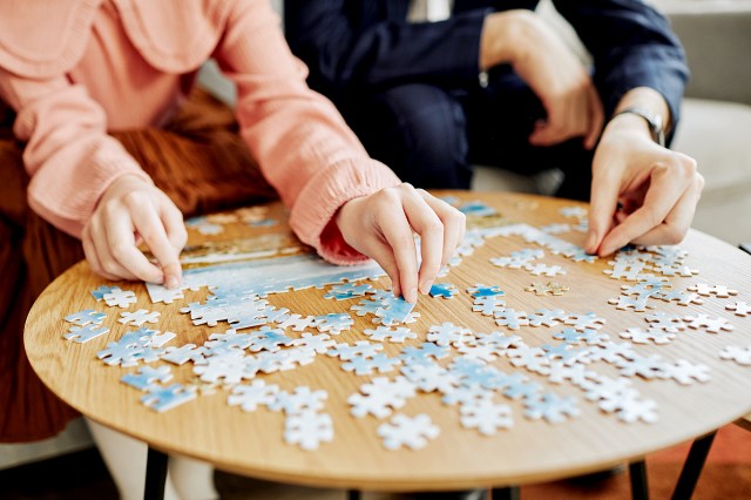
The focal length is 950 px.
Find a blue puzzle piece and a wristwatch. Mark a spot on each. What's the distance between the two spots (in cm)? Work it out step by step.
Blue puzzle piece: pixel (167, 397), depth ≈ 68.9 cm
Wristwatch: pixel (650, 122), depth ≈ 97.2 cm
Offset in the image plane ≈ 49.3 cm
Depth offset = 97.2 - 68.9 = 28.3 cm
Distance = √(offset in the image plane² + depth offset²) = √(49.3² + 28.3²) = 56.8 cm
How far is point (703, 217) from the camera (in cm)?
139.8
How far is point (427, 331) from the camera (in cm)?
75.5
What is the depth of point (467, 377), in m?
0.701
